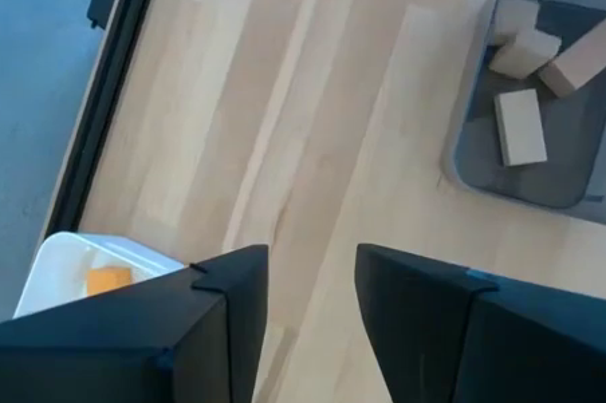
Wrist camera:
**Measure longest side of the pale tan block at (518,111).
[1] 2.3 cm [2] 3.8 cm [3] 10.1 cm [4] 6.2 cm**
[4] 6.2 cm

